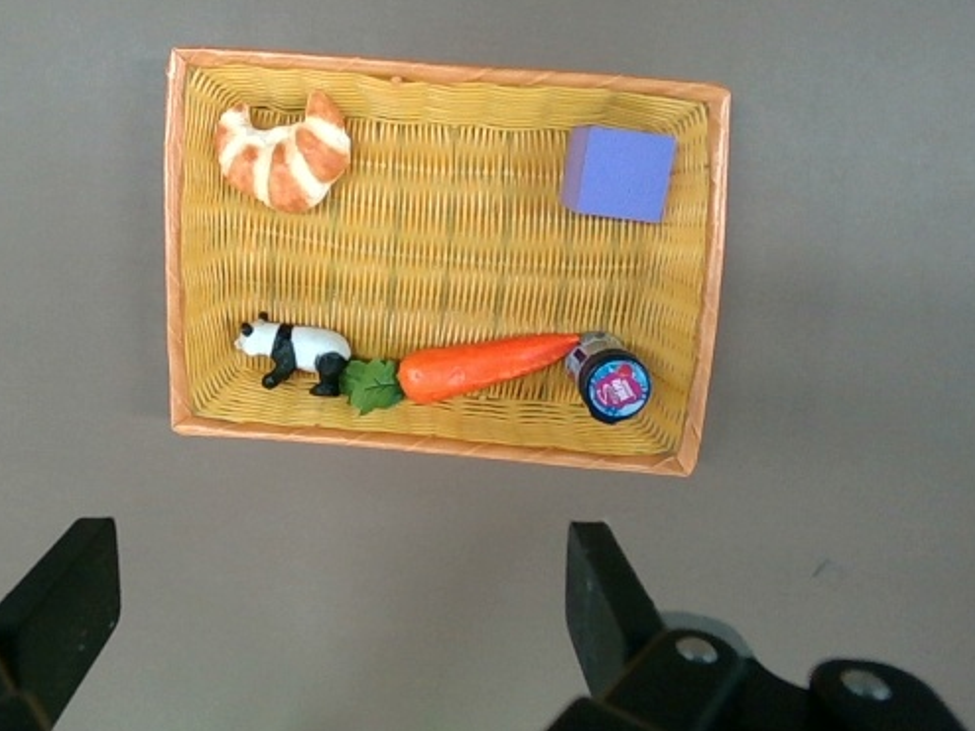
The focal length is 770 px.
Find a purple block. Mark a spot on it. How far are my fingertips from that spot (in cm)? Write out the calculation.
Where the fingertips would meet: pixel (342, 567), depth ≈ 16.4 cm
Purple block: pixel (621, 174), depth ≈ 53.2 cm
Ahead = object depth - fingertip depth = 53.2 - 16.4 = 36.8 cm
Right of the fingertips ≈ 17.2 cm
Down from the fingertips ≈ -13.5 cm
Straight-line distance = √(ahead² + right² + down²) = √(36.8² + 17.2² + (-13.5)²) = 42.8 cm
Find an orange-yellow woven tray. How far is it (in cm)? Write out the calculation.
Location: (192, 251)
Edges: (166, 242), (720, 280)
Span in the image = √((720 - 166)² + (280 - 242)²) = 555 px
Real span ≈ 39.9 cm
Distance from the camera = focal length × real span / span in the image = 770 × 39.9 / 555 = 55.4 cm
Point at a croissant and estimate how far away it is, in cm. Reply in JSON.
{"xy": [282, 152], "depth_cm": 55.9}
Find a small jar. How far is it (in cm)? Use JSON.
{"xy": [615, 381], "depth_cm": 52.8}
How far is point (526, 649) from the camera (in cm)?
65.7
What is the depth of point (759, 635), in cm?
64.7
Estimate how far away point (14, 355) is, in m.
0.64
